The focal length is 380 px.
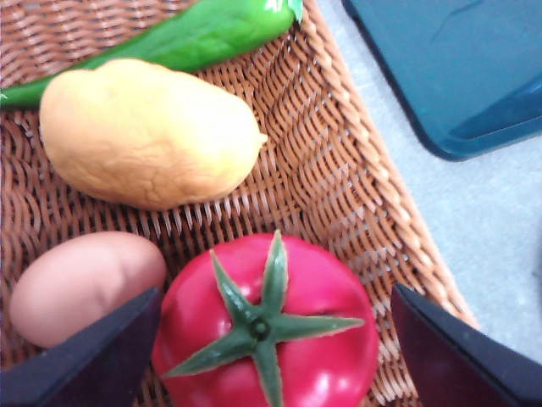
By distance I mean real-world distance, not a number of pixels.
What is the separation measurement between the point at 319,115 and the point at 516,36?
0.218 m

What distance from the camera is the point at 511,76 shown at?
0.944ft

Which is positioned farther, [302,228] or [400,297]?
[302,228]

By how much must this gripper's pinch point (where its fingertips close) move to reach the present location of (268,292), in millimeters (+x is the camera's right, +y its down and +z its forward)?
(-4, 0, 4)

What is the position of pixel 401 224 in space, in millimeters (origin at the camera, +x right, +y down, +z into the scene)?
(53, 9, 164)

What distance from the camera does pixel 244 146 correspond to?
17.7 centimetres

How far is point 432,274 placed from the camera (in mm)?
158

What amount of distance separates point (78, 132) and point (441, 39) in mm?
262

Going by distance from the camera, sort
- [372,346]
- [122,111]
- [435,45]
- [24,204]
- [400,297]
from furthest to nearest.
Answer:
1. [435,45]
2. [24,204]
3. [122,111]
4. [372,346]
5. [400,297]

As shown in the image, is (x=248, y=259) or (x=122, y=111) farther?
(x=122, y=111)

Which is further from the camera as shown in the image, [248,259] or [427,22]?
[427,22]

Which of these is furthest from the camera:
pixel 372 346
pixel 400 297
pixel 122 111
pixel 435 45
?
pixel 435 45

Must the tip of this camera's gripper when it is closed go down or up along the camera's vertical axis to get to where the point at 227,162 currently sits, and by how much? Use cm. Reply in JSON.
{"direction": "up", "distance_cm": 4.8}

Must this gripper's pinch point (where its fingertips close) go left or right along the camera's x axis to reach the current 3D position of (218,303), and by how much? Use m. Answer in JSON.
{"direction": "left", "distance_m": 0.021}

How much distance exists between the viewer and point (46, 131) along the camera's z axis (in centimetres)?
16.3

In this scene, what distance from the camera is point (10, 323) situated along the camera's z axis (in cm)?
15.8

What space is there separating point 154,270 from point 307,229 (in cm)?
8.5

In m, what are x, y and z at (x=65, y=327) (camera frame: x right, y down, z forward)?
(-0.082, 0.048, 0.151)

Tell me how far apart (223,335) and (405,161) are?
177 millimetres

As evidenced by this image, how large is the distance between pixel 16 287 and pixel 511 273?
0.846 ft

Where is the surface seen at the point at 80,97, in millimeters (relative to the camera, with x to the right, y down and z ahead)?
(-82, -44, 160)

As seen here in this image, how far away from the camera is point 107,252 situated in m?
0.157

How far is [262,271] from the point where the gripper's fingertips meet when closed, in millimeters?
14

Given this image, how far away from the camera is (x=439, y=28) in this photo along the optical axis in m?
0.295

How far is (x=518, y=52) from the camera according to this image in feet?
0.979

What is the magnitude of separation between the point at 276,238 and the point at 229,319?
0.032 meters

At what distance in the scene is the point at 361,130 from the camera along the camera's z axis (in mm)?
178
